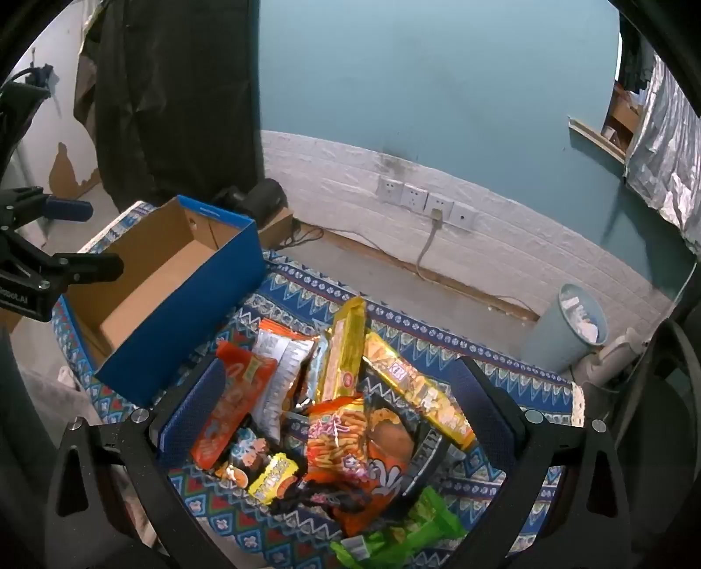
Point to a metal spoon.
I don't see a metal spoon.
I need to know which of point x=162, y=109 and the orange packet @ x=232, y=403 is farther from the camera. Answer in a sentence.
The more distant is point x=162, y=109.
